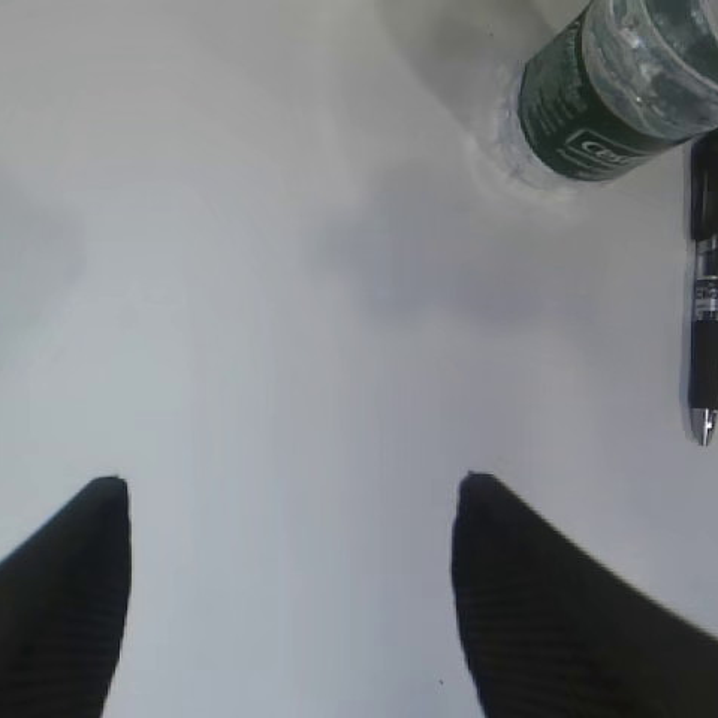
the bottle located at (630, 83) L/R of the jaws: Right.
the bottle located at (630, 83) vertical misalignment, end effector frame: Up by 6 centimetres.
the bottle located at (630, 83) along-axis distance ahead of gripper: 15 centimetres.
